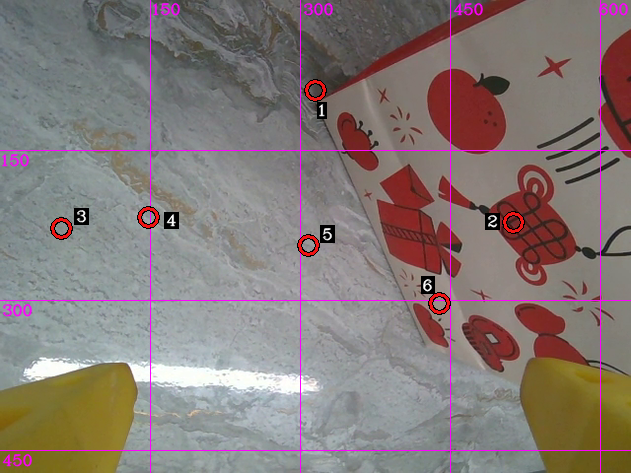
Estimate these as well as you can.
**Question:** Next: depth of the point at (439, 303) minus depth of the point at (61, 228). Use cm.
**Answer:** 8

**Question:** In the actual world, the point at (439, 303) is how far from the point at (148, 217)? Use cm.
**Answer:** 19

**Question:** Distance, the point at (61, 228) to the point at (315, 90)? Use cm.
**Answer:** 17

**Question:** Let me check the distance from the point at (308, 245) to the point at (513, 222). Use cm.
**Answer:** 13

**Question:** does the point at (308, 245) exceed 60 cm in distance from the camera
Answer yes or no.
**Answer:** no

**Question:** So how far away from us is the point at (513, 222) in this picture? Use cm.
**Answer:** 18

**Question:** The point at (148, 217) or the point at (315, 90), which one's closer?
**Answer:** point at (148, 217)

